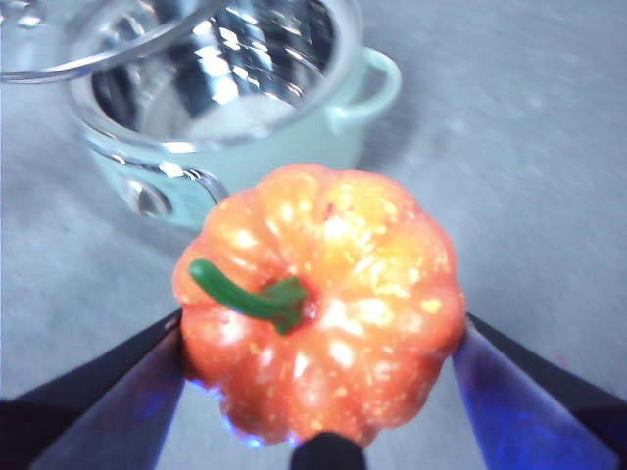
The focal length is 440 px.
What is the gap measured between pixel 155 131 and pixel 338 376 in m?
0.401

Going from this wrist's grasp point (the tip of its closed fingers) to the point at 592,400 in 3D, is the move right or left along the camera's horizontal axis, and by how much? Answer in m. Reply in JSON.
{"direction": "right", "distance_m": 0.043}

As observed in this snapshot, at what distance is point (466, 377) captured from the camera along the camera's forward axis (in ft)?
0.352

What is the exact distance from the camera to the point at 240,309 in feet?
0.300

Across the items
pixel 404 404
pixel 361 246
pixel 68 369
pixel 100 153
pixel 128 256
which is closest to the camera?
pixel 404 404

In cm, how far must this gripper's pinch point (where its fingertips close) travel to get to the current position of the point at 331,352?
3.8

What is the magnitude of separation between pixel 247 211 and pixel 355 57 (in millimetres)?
263

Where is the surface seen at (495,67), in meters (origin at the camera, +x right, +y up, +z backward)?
(0.197, 0.189, -0.502)

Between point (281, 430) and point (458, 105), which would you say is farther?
point (458, 105)

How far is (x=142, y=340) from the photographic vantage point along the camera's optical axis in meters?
0.094

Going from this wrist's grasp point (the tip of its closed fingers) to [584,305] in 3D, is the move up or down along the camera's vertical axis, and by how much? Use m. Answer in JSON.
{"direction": "down", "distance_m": 0.032}

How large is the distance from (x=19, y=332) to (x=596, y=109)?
23.36 inches

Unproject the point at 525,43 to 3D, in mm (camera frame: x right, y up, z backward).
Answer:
(238, 221, -517)

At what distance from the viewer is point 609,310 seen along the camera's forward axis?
35.6 centimetres

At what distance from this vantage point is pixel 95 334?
0.380m

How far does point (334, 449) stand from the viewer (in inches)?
2.49

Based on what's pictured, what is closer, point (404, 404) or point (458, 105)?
point (404, 404)

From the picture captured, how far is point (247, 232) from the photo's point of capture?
105 millimetres

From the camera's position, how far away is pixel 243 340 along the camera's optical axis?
0.097 metres

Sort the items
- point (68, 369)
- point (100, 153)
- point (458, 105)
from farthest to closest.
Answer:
point (458, 105) > point (68, 369) > point (100, 153)

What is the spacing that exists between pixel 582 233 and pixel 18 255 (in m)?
0.522

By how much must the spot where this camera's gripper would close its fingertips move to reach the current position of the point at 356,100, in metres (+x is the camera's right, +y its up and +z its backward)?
(0.027, 0.127, -0.202)

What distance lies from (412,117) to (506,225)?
0.513 ft

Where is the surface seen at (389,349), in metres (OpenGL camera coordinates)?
(0.014, -0.025, -0.094)

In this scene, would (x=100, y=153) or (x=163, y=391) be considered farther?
(x=100, y=153)

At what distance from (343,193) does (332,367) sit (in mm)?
40

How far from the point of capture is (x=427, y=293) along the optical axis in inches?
3.86
